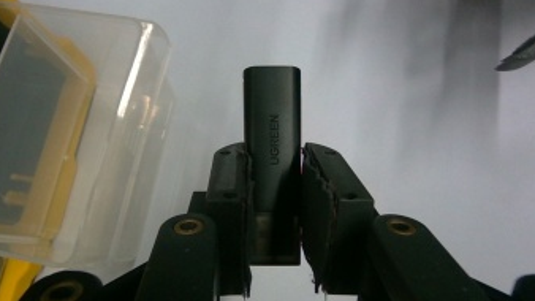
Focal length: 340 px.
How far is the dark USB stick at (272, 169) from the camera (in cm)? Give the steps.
Physical size ~ 5.4 cm
Edge pixels: (272, 67), (272, 263)
Size in the image = 263 - 67 = 196 px
Depth = focal length * physical size / size in the image = 340 * 5.4 / 196 = 9.4 cm
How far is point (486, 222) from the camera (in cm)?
22.6
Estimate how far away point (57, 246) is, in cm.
24.0
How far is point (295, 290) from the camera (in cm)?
22.4
